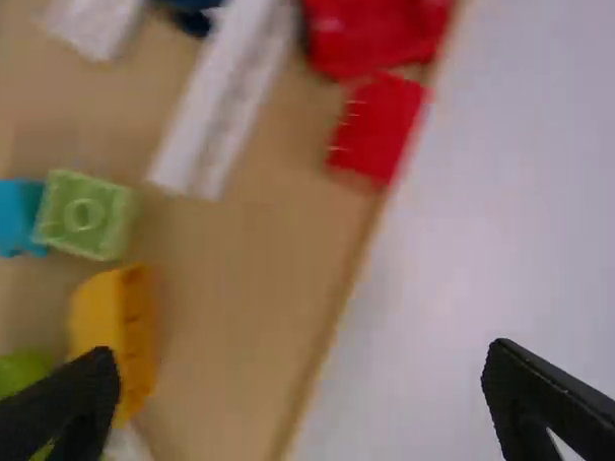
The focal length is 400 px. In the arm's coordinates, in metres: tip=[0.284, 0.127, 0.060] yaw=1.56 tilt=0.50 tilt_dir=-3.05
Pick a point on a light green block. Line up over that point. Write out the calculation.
Light green block: at (85, 216)
Spot straight below the gripper: (312, 301)
Offset right in the image ≈ -0.097 m
Offset up in the image ≈ 0.040 m
Image right, in the arm's axes = (cos(yaw), sin(yaw)) = (cos(1.56), sin(1.56)) = (0.011, 1.000)
Image up, in the arm's axes = (-sin(yaw), cos(yaw)) = (-1.000, 0.011)
Move = offset right × image right + offset up × image up = -0.097 × (0.011, 1.000) + 0.040 × (-1.000, 0.011) = (-0.041, -0.097) m
New position = tip + move = (0.284, 0.127) + (-0.041, -0.097) = (0.243, 0.030) m
Length of the move = √((-0.041)² + (-0.097)²) = 0.105 m
Lined up before the move (within 0.02 m)? 0.105 ≥ 0.02, so no
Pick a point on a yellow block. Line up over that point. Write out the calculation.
Yellow block: at (113, 333)
Spot straight below the gripper: (312, 301)
Offset right in the image ≈ -0.080 m
Offset up in the image ≈ -0.008 m
Image right, in the arm's axes = (cos(yaw), sin(yaw)) = (cos(1.56), sin(1.56)) = (0.011, 1.000)
Image up, in the arm's axes = (-sin(yaw), cos(yaw)) = (-1.000, 0.011)
Move = offset right × image right + offset up × image up = -0.080 × (0.011, 1.000) + (-0.008) × (-1.000, 0.011) = (0.007, -0.080) m
New position = tip + move = (0.284, 0.127) + (0.007, -0.080) = (0.291, 0.047) m
Length of the move = √(0.007² + (-0.080)²) = 0.080 m
Lined up before the move (within 0.02 m)? 0.080 ≥ 0.02, so no
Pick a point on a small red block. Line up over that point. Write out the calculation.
Small red block: at (377, 126)
Spot straight below the gripper: (312, 301)
Offset right in the image ≈ 0.022 m
Offset up in the image ≈ 0.064 m
Image right, in the arm's axes = (cos(yaw), sin(yaw)) = (cos(1.56), sin(1.56)) = (0.011, 1.000)
Image up, in the arm's axes = (-sin(yaw), cos(yaw)) = (-1.000, 0.011)
Move = offset right × image right + offset up × image up = 0.022 × (0.011, 1.000) + 0.064 × (-1.000, 0.011) = (-0.064, 0.023) m
New position = tip + move = (0.284, 0.127) + (-0.064, 0.023) = (0.220, 0.150) m
Length of the move = √((-0.064)² + 0.023²) = 0.068 m
Lined up before the move (within 0.02 m)? 0.068 ≥ 0.02, so no
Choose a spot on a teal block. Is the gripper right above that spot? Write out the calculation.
Teal block: at (1, 216)
Spot straight below the gripper: (312, 301)
Offset right in the image ≈ -0.130 m
Offset up in the image ≈ 0.040 m
Image right, in the arm's axes = (cos(yaw), sin(yaw)) = (cos(1.56), sin(1.56)) = (0.011, 1.000)
Image up, in the arm's axes = (-sin(yaw), cos(yaw)) = (-1.000, 0.011)
Move = offset right × image right + offset up × image up = -0.130 × (0.011, 1.000) + 0.040 × (-1.000, 0.011) = (-0.041, -0.130) m
New position = tip + move = (0.284, 0.127) + (-0.041, -0.130) = (0.243, -0.003) m
Length of the move = √((-0.041)² + (-0.130)²) = 0.136 m
Lined up (within 0.02 m)? 0.136 ≥ 0.02, so no
